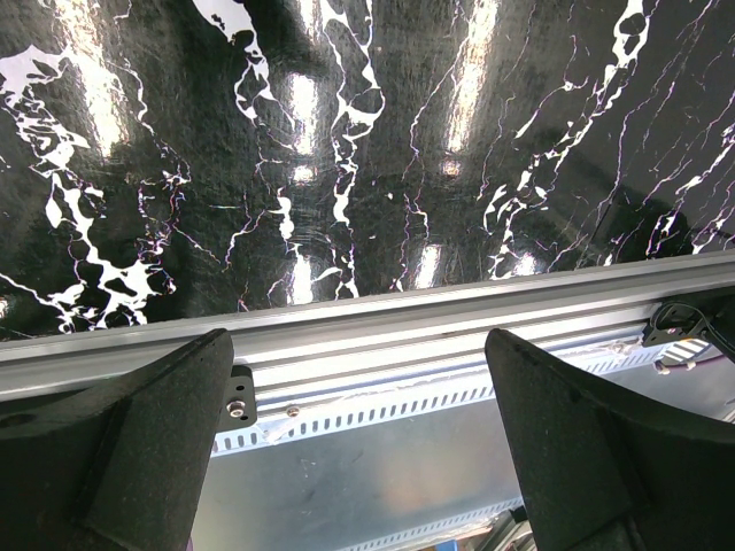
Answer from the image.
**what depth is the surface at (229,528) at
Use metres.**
The camera is 0.494 m from the surface at (229,528).

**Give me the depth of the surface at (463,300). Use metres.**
Maybe 0.358 m.

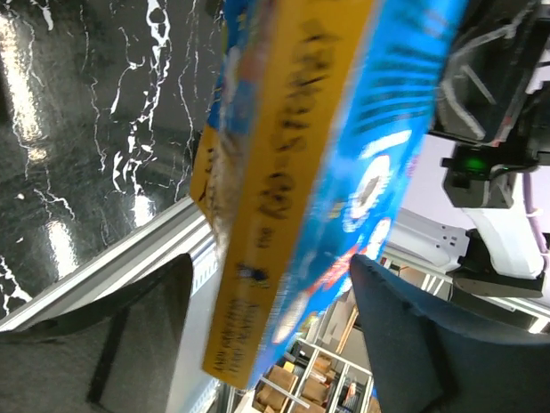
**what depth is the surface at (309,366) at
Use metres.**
The camera is 4.138 m from the surface at (309,366).

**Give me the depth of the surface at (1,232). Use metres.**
Maybe 0.212 m.

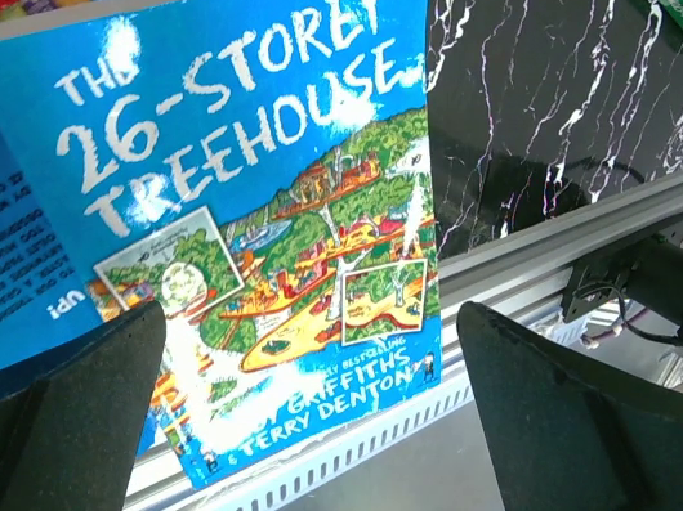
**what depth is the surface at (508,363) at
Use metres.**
The camera is 0.113 m from the surface at (508,363).

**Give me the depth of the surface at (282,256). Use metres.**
Maybe 0.183 m.

